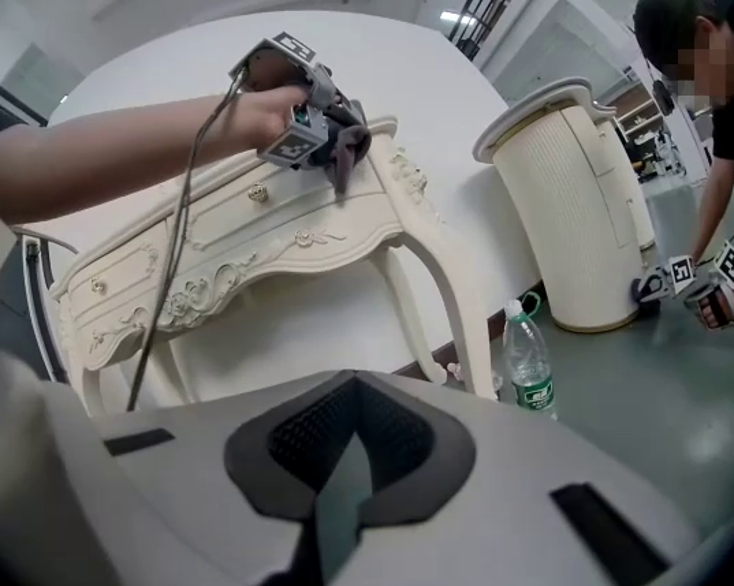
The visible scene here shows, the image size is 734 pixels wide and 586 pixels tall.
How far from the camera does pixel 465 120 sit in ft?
2.74

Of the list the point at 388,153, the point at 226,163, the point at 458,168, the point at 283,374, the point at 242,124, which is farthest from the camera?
the point at 458,168

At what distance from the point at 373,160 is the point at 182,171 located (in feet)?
0.99

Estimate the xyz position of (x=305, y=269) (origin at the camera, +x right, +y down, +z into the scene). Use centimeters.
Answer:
(-9.2, -3.4, 29.8)

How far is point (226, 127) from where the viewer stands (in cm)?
13.7

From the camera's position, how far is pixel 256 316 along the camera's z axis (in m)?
0.69

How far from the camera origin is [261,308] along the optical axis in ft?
2.27

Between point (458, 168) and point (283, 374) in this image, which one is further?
point (458, 168)

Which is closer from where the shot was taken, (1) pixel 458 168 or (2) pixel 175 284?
(2) pixel 175 284

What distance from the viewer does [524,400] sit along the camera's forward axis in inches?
14.07

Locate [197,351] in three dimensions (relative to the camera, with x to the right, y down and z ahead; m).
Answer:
(-0.640, 0.241, 0.644)

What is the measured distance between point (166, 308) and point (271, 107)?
1.174 feet

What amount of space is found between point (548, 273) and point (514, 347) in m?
0.51

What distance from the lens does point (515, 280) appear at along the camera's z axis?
871 mm

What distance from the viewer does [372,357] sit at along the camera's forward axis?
768mm

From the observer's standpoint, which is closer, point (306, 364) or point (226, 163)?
point (226, 163)

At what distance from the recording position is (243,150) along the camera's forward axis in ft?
0.55

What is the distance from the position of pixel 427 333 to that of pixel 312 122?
756mm

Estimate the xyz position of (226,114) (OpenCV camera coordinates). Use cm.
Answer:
(-13.7, -17.2, 13.2)

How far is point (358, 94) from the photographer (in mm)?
721

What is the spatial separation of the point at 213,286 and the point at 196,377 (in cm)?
64.9

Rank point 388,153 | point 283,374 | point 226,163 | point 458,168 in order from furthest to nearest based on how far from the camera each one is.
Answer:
point 458,168 > point 283,374 > point 388,153 > point 226,163

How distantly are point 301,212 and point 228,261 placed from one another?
14.3 cm
